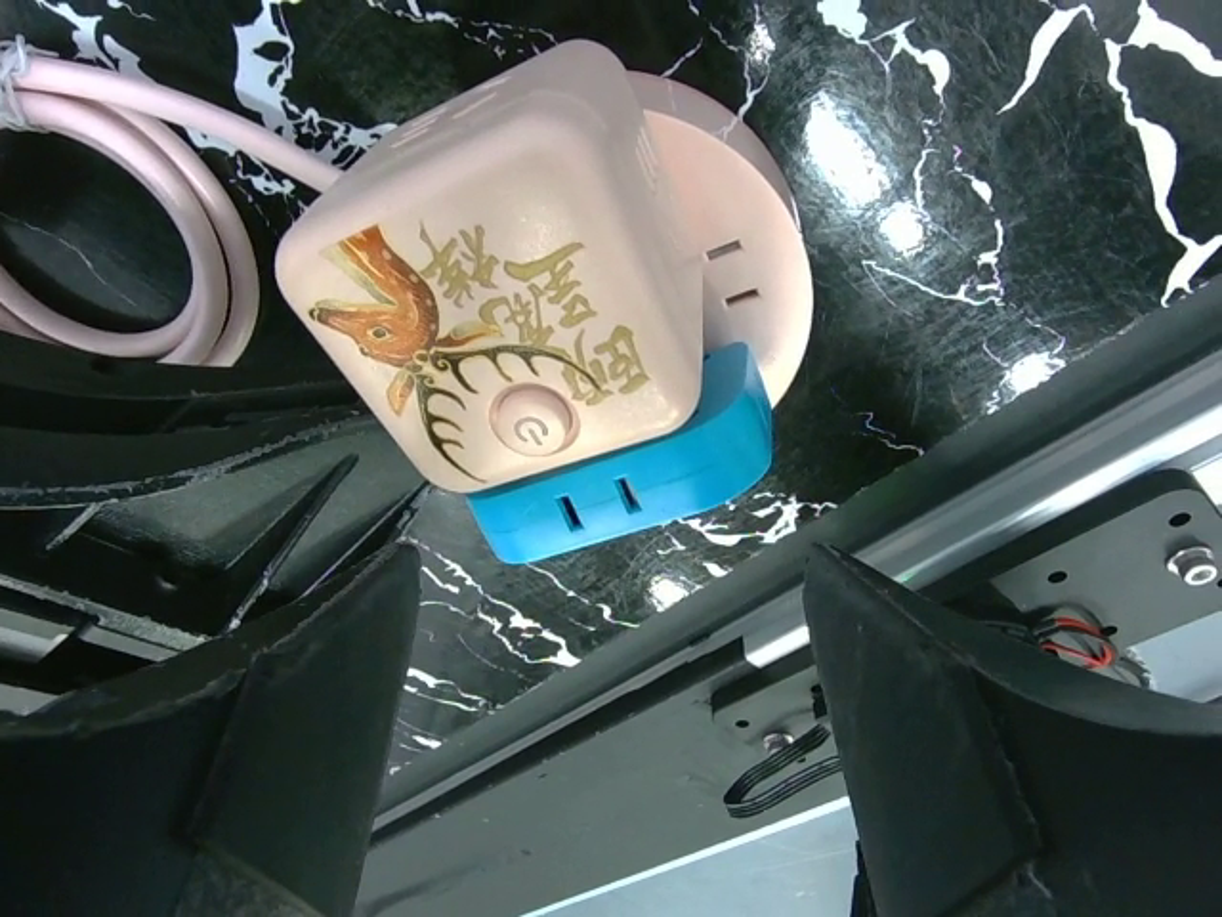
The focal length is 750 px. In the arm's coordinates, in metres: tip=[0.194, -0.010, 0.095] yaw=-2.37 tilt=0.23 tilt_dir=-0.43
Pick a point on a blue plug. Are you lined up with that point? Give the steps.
Blue plug: pixel (669, 478)
Going straight down, the gripper lands at: (611, 551)
Offset right in the image ≈ 0.011 m
Offset up in the image ≈ 0.019 m
Image right, in the arm's axes = (cos(yaw), sin(yaw)) = (cos(-2.37), sin(-2.37)) = (-0.717, -0.697)
Image up, in the arm's axes = (-sin(yaw), cos(yaw)) = (0.697, -0.717)
Move = offset right · image right + offset up · image up = 0.011 · (-0.717, -0.697) + 0.019 · (0.697, -0.717) = (0.005, -0.021) m
New position = tip + move = (0.194, -0.010) + (0.005, -0.021) = (0.199, -0.031) m
Distance to move = √(0.005² + (-0.021)²) = 0.022 m
Lined up (within 0.02 m)? 0.022 ≥ 0.02, so no
